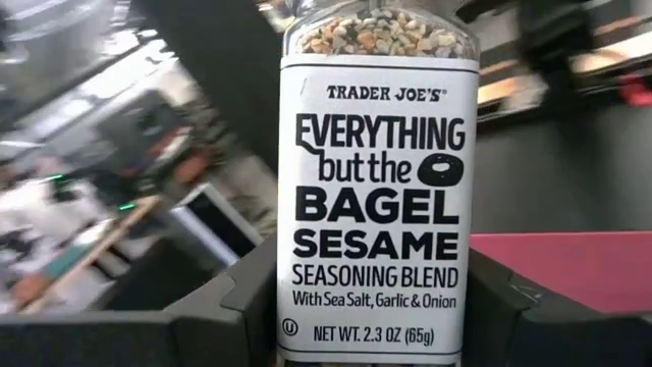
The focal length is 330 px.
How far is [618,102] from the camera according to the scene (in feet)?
1.502

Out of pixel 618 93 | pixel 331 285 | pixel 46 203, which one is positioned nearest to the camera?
pixel 331 285

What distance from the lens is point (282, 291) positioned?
0.226 ft

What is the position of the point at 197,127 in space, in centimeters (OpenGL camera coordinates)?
(-124.9, 55.5, -311.8)

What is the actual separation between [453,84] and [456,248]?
33mm

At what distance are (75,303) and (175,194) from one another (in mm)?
1197

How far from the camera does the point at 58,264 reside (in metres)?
2.363

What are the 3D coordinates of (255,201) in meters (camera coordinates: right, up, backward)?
(-0.794, -0.159, -3.559)

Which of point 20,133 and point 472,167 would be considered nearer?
point 472,167

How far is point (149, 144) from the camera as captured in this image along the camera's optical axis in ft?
9.783

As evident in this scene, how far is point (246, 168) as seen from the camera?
4.462 meters

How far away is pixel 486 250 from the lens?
341mm

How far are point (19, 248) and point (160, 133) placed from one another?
1409mm

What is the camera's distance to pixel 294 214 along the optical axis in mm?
67

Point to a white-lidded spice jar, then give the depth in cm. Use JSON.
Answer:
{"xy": [375, 184], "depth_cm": 6.6}

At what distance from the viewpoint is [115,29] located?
140.36 inches

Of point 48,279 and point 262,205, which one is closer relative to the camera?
point 48,279

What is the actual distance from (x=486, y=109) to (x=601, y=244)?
0.417m
